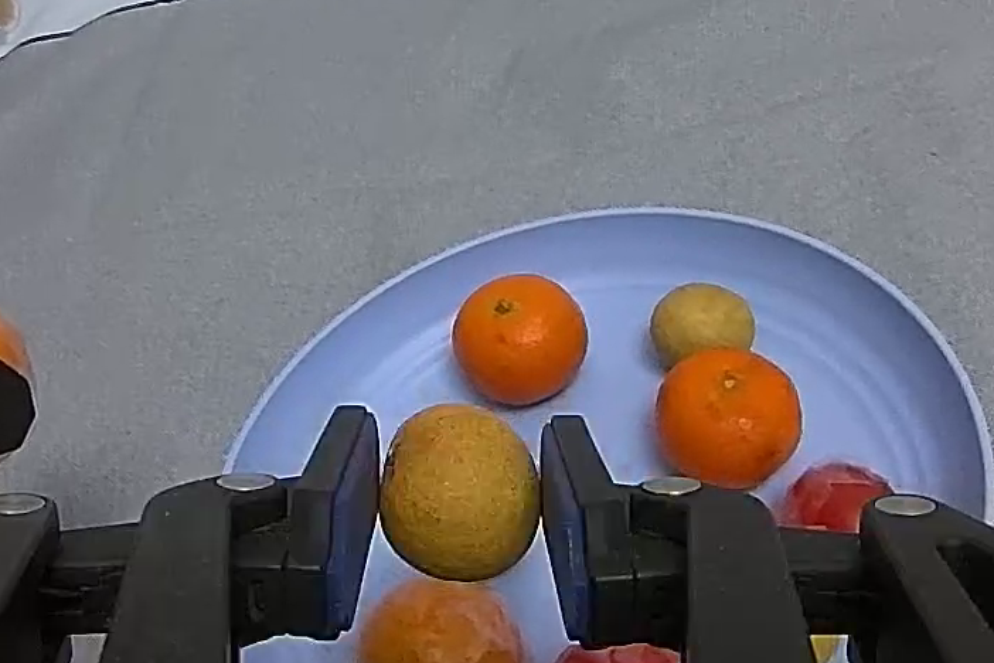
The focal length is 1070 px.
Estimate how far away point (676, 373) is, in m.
0.27
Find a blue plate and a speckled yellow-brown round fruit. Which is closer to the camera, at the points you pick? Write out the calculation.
Blue plate: pixel (892, 405), depth ≈ 26.4 cm
Speckled yellow-brown round fruit: pixel (459, 502), depth ≈ 12.5 cm
Compare the depths: 12.5 < 26.4
Closer: speckled yellow-brown round fruit
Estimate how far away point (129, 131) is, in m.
0.50
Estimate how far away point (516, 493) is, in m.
0.13
